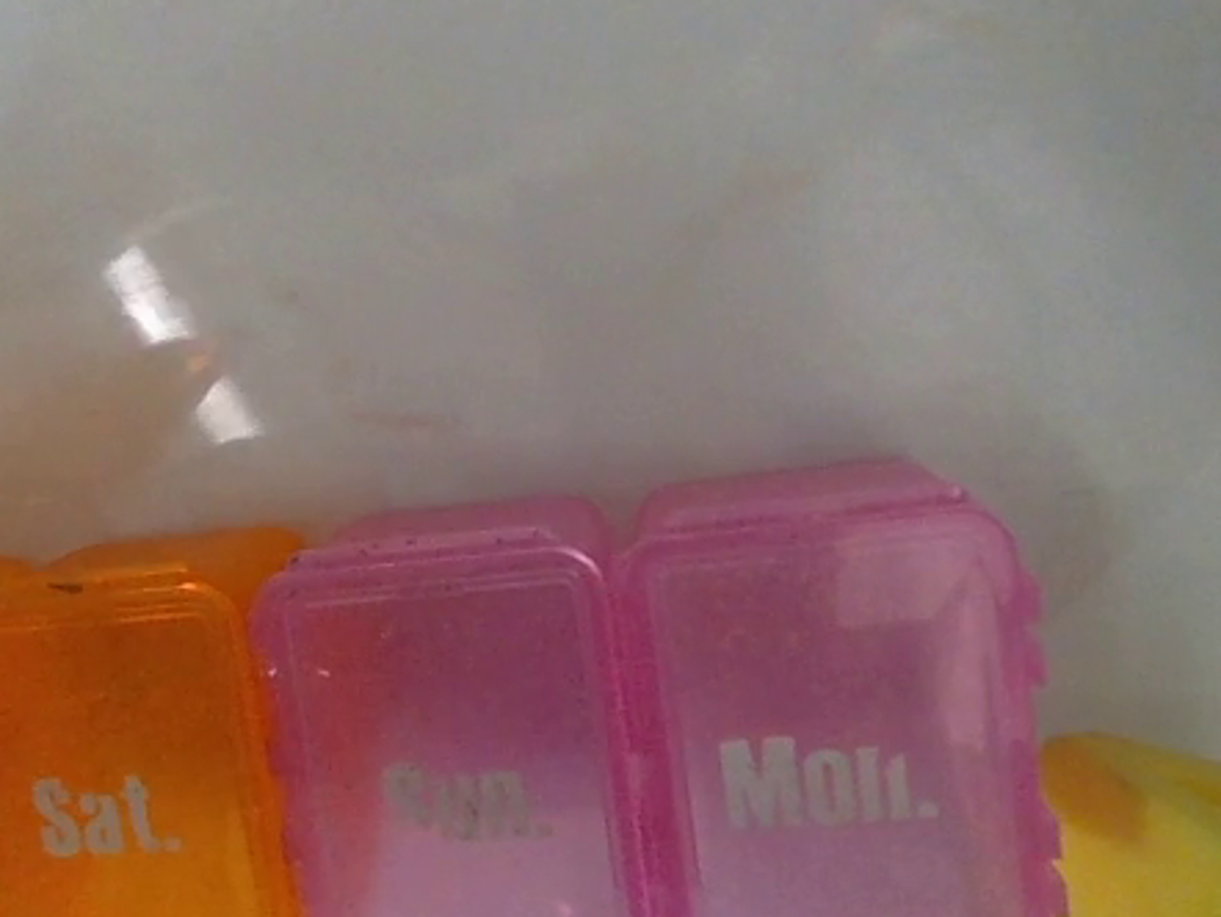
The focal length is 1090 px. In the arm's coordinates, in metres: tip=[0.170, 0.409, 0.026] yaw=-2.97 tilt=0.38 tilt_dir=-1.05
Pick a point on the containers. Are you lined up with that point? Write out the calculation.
Containers: pixel (645, 755)
Where the gripper would land: (485, 783)
Offset right in the picture ≈ 0.014 m
Offset up in the picture ≈ 0.007 m
Picture right, in the arm's axes = (cos(yaw), sin(yaw)) = (cos(-2.97), sin(-2.97)) = (-0.985, -0.171)
Picture up, in the arm's axes = (-sin(yaw), cos(yaw)) = (0.171, -0.985)
Move = offset right × picture right + offset up × picture up = 0.014 × (-0.985, -0.171) + 0.007 × (0.171, -0.985) = (-0.013, -0.009) m
New position = tip + move = (0.170, 0.409) + (-0.013, -0.009) = (0.157, 0.400) m
Length of the move = √((-0.013)² + (-0.009)²) = 0.016 m
Lined up (within 0.02 m)? 0.016 < 0.02, so yes
